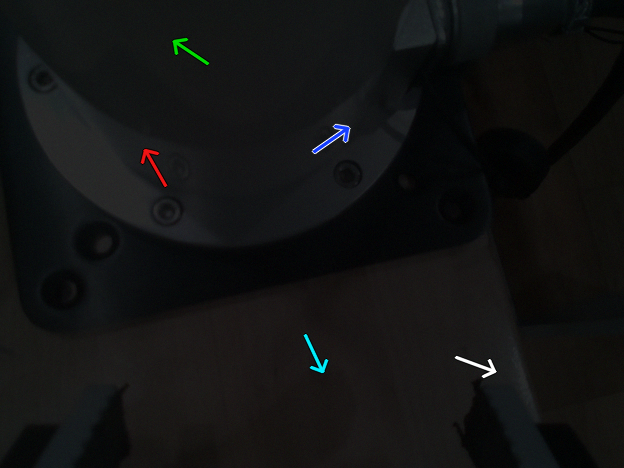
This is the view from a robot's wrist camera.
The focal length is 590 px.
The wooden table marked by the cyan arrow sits 18.8 centimetres from the camera.
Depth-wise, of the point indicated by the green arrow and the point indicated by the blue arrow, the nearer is the point indicated by the green arrow.
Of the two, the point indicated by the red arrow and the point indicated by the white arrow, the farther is the point indicated by the white arrow.
